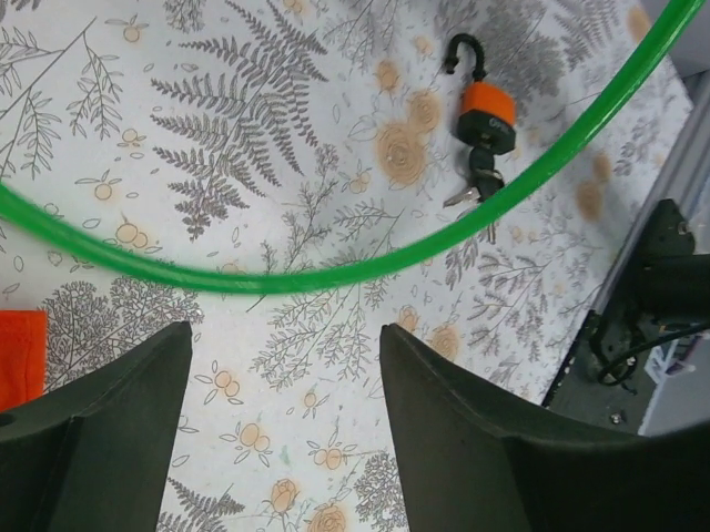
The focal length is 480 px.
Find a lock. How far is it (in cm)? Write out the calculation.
Position in the image: (488, 105)
Edge pixels: (470, 34), (491, 152)
Size in the image = √((491 − 470)² + (152 − 34)²) = 120 px
Actual size ≈ 9.5 cm
Distance from the camera = focal length × actual size ÷ size in the image = 480 × 9.5 ÷ 120 = 38.0 cm
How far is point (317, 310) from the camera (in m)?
0.300
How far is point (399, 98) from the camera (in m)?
0.339
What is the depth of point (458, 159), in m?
0.363
